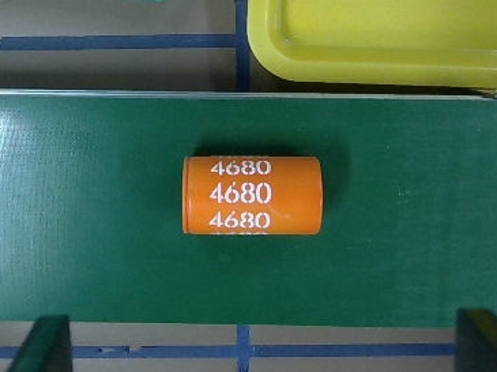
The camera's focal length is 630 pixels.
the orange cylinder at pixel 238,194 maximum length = 3.2 inches.
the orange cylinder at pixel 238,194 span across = 1.7 inches.
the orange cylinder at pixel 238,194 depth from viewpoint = 14.4 inches.
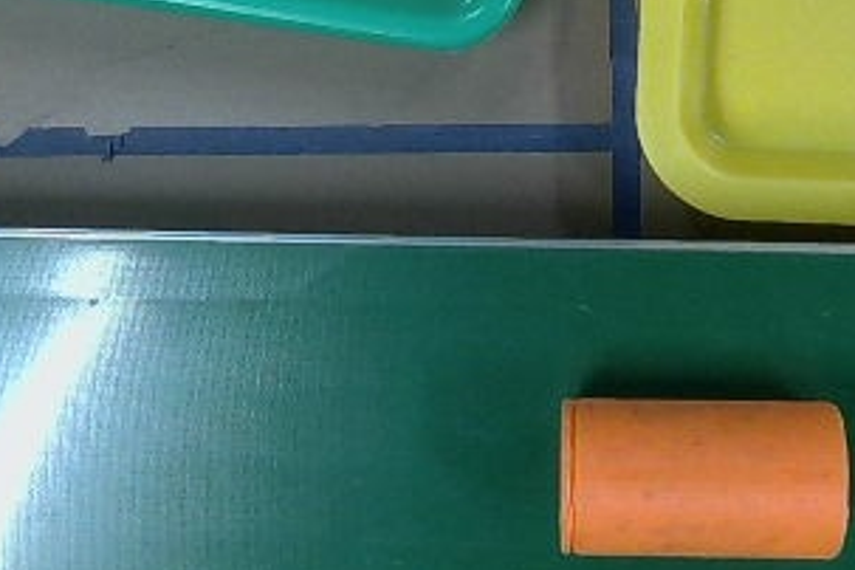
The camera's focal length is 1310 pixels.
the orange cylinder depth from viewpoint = 14.6 inches.
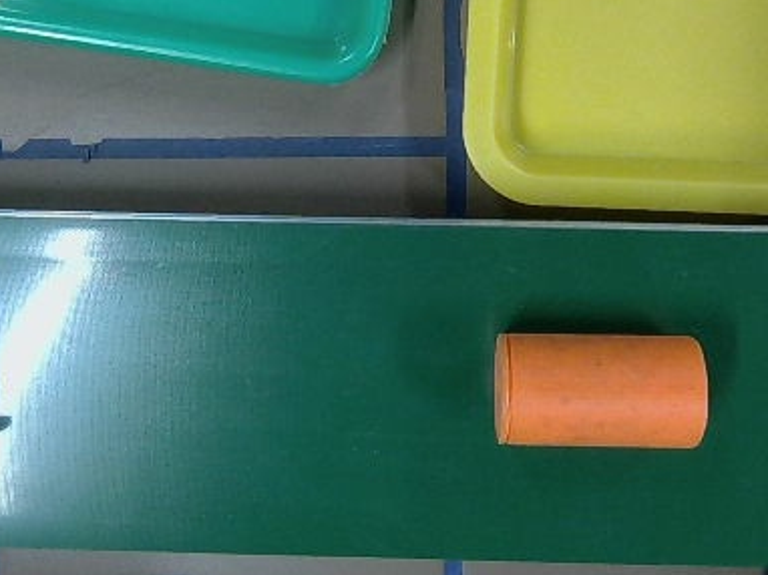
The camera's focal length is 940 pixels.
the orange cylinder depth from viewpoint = 14.7 inches.
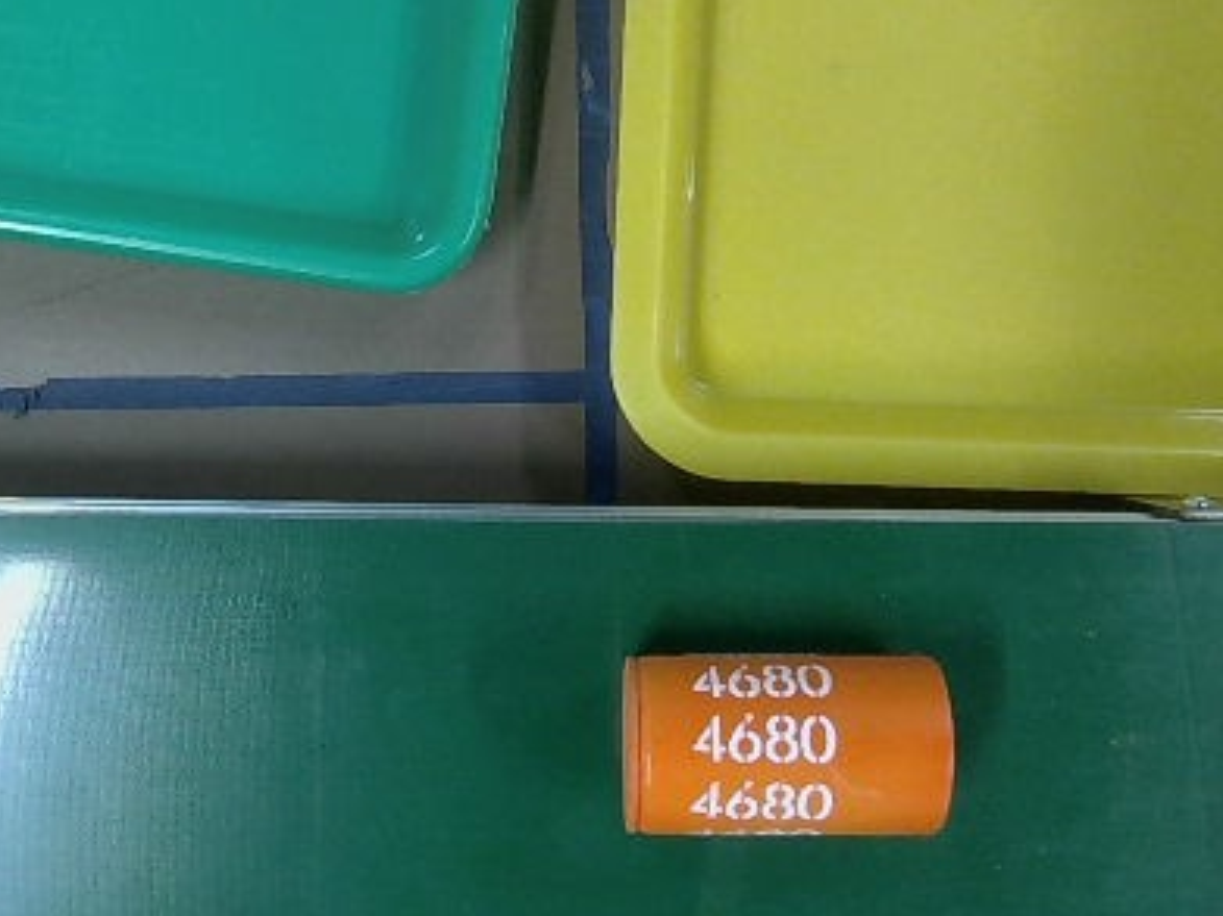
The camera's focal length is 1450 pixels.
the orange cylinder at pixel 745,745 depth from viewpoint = 14.5 inches.
